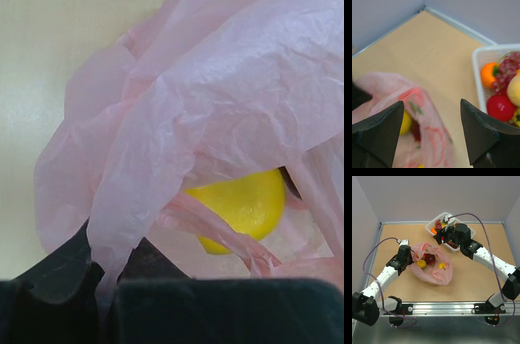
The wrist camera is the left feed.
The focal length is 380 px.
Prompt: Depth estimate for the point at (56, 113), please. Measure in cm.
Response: 25.4 centimetres

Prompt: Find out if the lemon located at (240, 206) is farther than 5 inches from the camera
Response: yes

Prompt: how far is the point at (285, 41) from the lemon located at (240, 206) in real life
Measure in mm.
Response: 119 millimetres

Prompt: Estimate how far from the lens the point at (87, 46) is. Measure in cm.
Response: 25.6 centimetres

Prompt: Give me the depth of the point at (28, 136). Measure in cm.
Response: 25.1 centimetres

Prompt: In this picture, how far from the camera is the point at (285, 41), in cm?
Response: 12.4 centimetres

